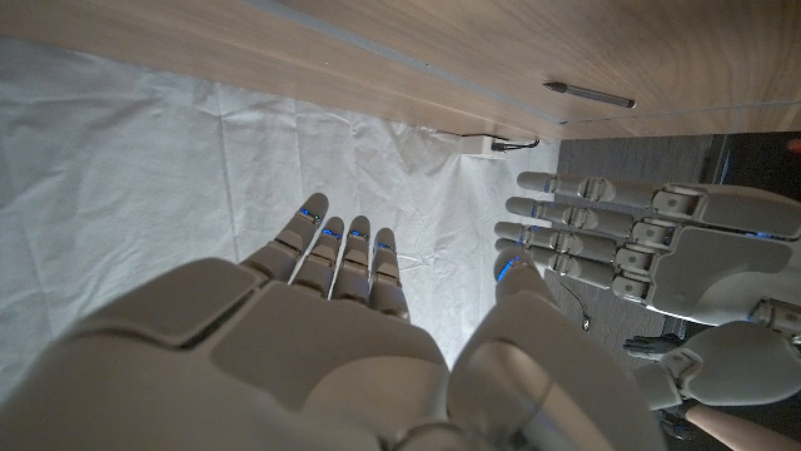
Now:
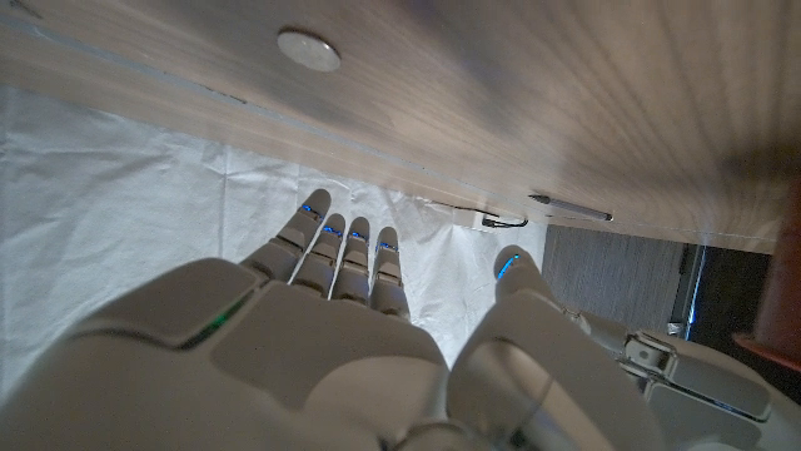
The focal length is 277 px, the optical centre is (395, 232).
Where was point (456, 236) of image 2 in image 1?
[464, 166]
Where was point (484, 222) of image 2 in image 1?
[494, 146]
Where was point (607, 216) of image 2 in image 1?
[629, 102]
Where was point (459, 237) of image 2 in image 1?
[468, 167]
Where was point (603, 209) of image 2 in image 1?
[626, 93]
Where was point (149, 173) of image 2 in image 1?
[142, 119]
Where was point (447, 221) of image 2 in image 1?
[454, 150]
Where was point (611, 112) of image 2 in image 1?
out of view
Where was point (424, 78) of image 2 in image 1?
out of view
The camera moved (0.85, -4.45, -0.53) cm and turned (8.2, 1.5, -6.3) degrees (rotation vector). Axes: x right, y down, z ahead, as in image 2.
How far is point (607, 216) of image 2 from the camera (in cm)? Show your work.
In image 1: (629, 102)
Lens distortion: small, but non-square pixels can throw off triangulation
Estimated depth ~ 37.4 cm
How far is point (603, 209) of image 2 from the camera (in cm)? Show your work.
In image 1: (626, 93)
Lens distortion: small, but non-square pixels can throw off triangulation
Estimated depth ~ 35.9 cm
